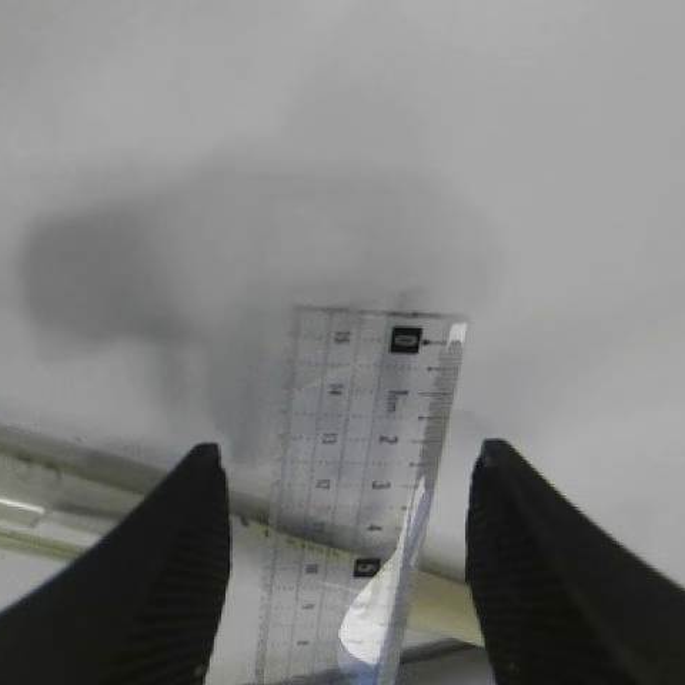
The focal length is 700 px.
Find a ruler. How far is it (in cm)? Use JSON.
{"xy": [373, 374], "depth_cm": 12.2}
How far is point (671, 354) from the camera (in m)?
0.14
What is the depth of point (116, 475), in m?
0.13
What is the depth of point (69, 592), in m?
0.08
